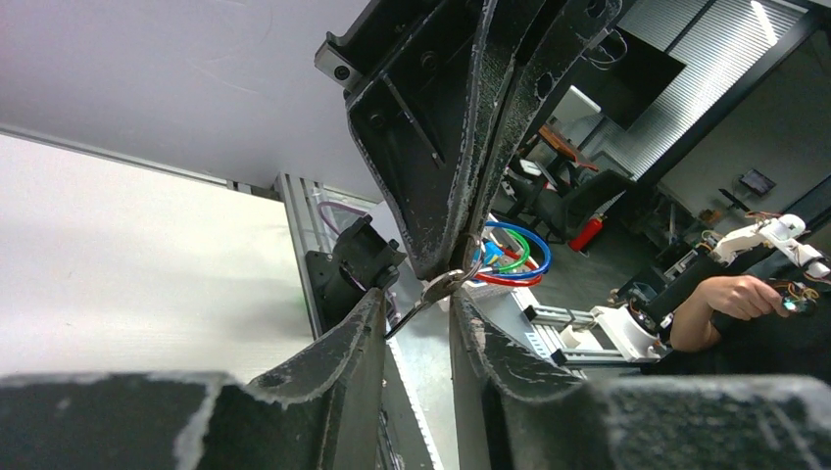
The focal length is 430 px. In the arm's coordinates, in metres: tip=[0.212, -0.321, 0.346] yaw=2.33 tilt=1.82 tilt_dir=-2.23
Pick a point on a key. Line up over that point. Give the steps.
Key: pixel (442, 286)
Where the gripper would land: (416, 289)
Error right in the picture ≈ 0.001 m
Error up in the picture ≈ -0.013 m
Picture right, in the arm's axes = (cos(yaw), sin(yaw)) = (cos(2.33), sin(2.33)) = (-0.688, 0.725)
Picture up, in the arm's axes = (-sin(yaw), cos(yaw)) = (-0.725, -0.688)
Move = error right × picture right + error up × picture up = 0.001 × (-0.688, 0.725) + (-0.013) × (-0.725, -0.688) = (0.009, 0.010) m
Target = tip + move = (0.212, -0.321) + (0.009, 0.010) = (0.221, -0.311) m
Distance to move = √(0.009² + 0.010²) = 0.013 m
Lined up before moving (within 0.02 m)? 0.013 < 0.02, so yes
